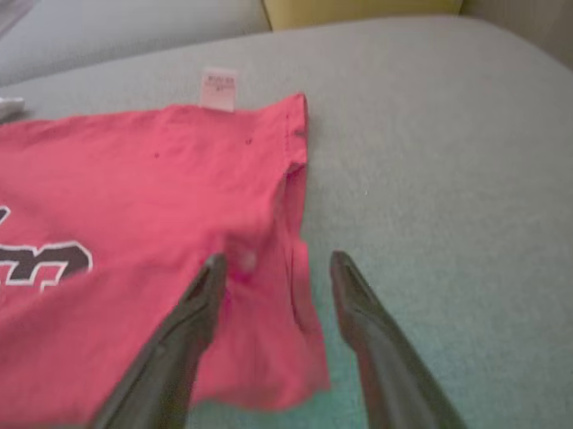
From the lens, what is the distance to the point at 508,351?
138 mm

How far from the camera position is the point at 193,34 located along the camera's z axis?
51.2 cm

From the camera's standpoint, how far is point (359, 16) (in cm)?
48.4

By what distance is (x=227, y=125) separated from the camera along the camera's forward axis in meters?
0.228

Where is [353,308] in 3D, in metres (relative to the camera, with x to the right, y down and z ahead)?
(0.020, 0.028, 0.086)

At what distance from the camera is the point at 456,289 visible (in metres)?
0.156

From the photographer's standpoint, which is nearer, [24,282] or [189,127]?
[24,282]

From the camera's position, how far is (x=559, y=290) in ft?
0.497

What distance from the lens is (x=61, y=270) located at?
0.165m

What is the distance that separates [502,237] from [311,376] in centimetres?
13.6

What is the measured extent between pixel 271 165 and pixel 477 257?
13.3 centimetres

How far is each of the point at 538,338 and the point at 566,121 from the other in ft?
0.614

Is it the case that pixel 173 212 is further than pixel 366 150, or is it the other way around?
pixel 366 150

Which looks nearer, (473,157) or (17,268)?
(17,268)

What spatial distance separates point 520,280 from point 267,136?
178 millimetres

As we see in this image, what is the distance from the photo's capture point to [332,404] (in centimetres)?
13.1

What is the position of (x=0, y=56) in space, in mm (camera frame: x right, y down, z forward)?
(-518, -288, 508)

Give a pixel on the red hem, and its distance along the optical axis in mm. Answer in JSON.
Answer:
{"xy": [273, 179], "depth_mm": 188}

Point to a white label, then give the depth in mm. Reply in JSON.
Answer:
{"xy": [219, 89], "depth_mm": 222}
